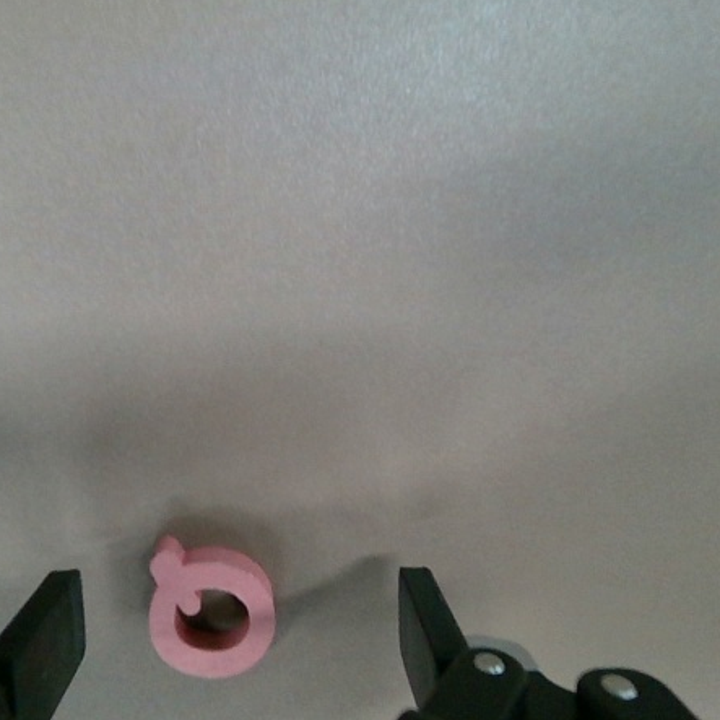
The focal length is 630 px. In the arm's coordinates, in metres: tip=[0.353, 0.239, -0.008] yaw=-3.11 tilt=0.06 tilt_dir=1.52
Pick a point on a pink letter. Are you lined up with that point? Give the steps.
Pink letter: pixel (213, 611)
Going straight down, the gripper lands at: (240, 587)
Offset right in the image ≈ -0.007 m
Offset up in the image ≈ -0.007 m
Image right, in the arm's axes = (cos(yaw), sin(yaw)) = (cos(-3.11), sin(-3.11)) = (-1.000, -0.032)
Image up, in the arm's axes = (-sin(yaw), cos(yaw)) = (0.032, -1.000)
Move = offset right * image right + offset up * image up = -0.007 * (-1.000, -0.032) + (-0.007) * (0.032, -1.000) = (0.007, 0.007) m
Target = tip + move = (0.353, 0.239) + (0.007, 0.007) = (0.360, 0.246) m
Length of the move = sqrt(0.007^2 + 0.007^2) = 0.010 m
Lined up (within 0.02 m)? 0.010 < 0.02, so yes
